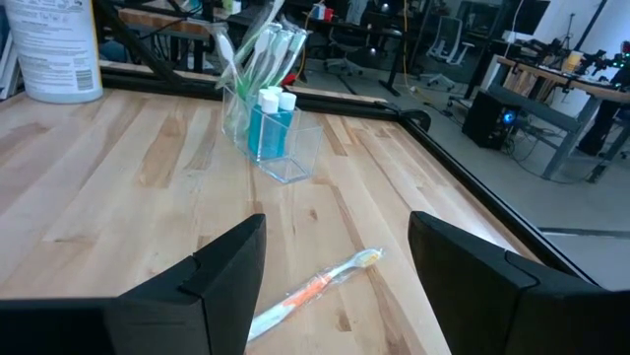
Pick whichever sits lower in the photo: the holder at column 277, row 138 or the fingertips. the fingertips
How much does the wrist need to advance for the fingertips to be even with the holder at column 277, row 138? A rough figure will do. 36 centimeters
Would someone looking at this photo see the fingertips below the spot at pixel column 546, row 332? no
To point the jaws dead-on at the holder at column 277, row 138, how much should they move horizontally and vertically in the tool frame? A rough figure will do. left 6 centimeters; down 6 centimeters
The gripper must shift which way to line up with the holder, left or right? left
